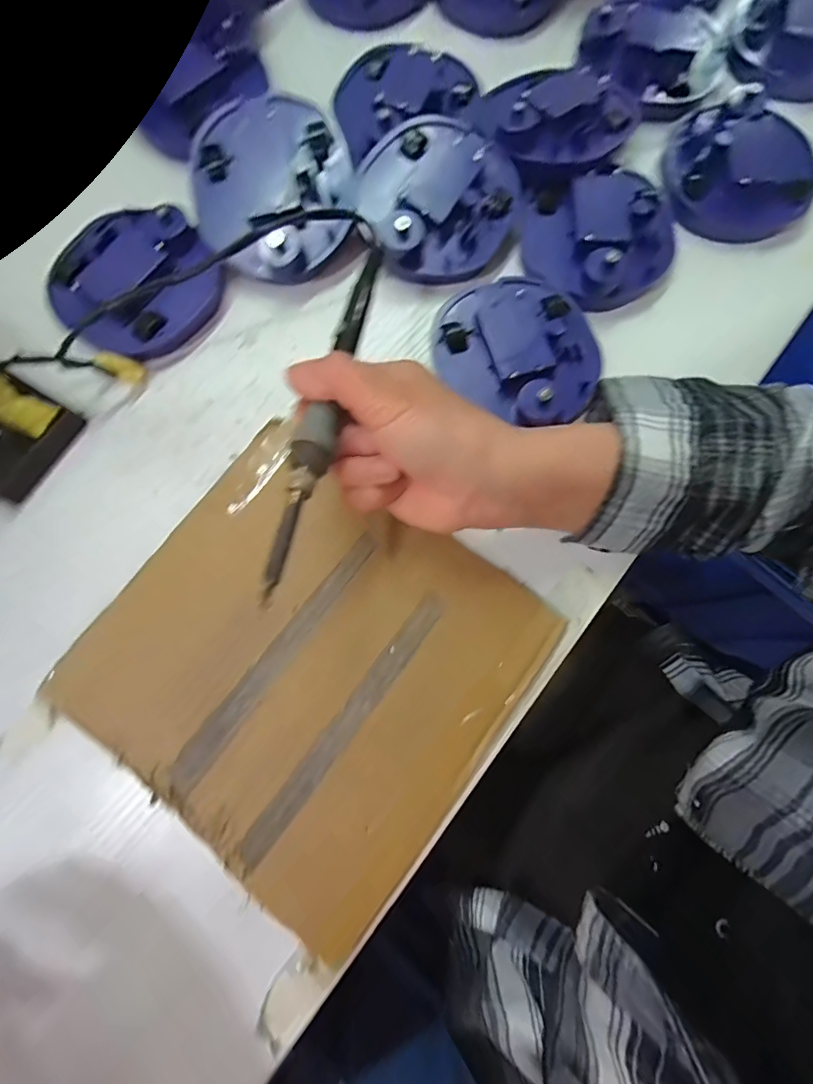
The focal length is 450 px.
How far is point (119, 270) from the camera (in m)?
0.29
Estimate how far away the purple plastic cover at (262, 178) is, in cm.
30.0
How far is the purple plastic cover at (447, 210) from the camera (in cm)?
30.7
